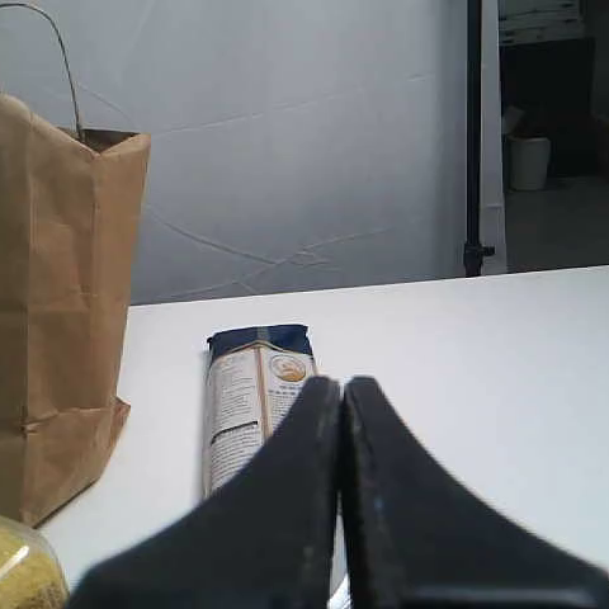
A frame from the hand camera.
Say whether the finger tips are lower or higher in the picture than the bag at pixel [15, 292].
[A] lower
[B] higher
[A]
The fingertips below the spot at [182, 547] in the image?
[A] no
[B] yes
[A]
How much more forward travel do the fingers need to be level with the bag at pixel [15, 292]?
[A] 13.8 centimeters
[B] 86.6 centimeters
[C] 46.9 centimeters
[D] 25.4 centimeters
[D]
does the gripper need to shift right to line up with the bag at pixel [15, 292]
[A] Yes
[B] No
[B]
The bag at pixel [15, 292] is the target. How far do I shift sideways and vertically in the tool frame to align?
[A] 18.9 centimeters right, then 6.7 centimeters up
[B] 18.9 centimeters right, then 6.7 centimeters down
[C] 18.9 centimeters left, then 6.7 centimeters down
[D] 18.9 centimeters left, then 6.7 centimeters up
[C]
